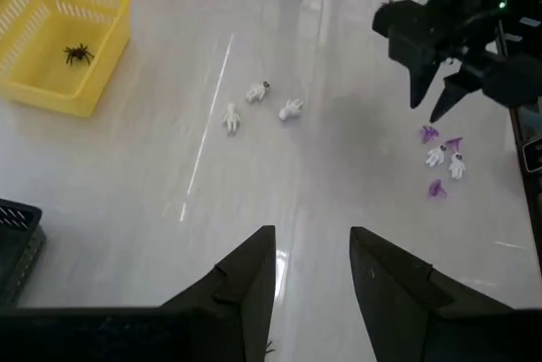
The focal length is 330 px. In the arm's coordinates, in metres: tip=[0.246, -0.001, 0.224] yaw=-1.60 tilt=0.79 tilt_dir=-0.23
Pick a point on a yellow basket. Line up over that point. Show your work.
Yellow basket: at (22, 31)
Where the gripper would land: (248, 299)
Offset right in the image ~ -0.260 m
Offset up in the image ~ 0.264 m
Image right, in the arm's axes = (cos(yaw), sin(yaw)) = (cos(-1.60), sin(-1.60)) = (-0.029, -1.000)
Image up, in the arm's axes = (-sin(yaw), cos(yaw)) = (1.000, -0.029)
Move = offset right * image right + offset up * image up = -0.260 * (-0.029, -1.000) + 0.264 * (1.000, -0.029) = (0.272, 0.252) m
New position = tip + move = (0.246, -0.001) + (0.272, 0.252) = (0.518, 0.251) m
Distance to move = sqrt(0.272**2 + 0.252**2) = 0.371 m
Already lined up (within 0.02 m)? 0.371 >= 0.02, so no
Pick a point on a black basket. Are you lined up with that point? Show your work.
Black basket: at (2, 242)
Where the gripper would land: (248, 299)
Offset right in the image ~ -0.222 m
Offset up in the image ~ 0.042 m
Image right, in the arm's axes = (cos(yaw), sin(yaw)) = (cos(-1.60), sin(-1.60)) = (-0.029, -1.000)
Image up, in the arm's axes = (-sin(yaw), cos(yaw)) = (1.000, -0.029)
Move = offset right * image right + offset up * image up = -0.222 * (-0.029, -1.000) + 0.042 * (1.000, -0.029) = (0.048, 0.221) m
New position = tip + move = (0.246, -0.001) + (0.048, 0.221) = (0.294, 0.220) m
Distance to move = sqrt(0.048**2 + 0.221**2) = 0.226 m
Lined up (within 0.02 m)? 0.226 >= 0.02, so no
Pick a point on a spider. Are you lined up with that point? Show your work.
Spider: at (79, 53)
Where the gripper would land: (248, 299)
Offset right in the image ~ -0.209 m
Offset up in the image ~ 0.260 m
Image right, in the arm's axes = (cos(yaw), sin(yaw)) = (cos(-1.60), sin(-1.60)) = (-0.029, -1.000)
Image up, in the arm's axes = (-sin(yaw), cos(yaw)) = (1.000, -0.029)
Move = offset right * image right + offset up * image up = -0.209 * (-0.029, -1.000) + 0.260 * (1.000, -0.029) = (0.266, 0.201) m
New position = tip + move = (0.246, -0.001) + (0.266, 0.201) = (0.512, 0.200) m
Distance to move = sqrt(0.266**2 + 0.201**2) = 0.333 m
Lined up (within 0.02 m)? 0.333 >= 0.02, so no
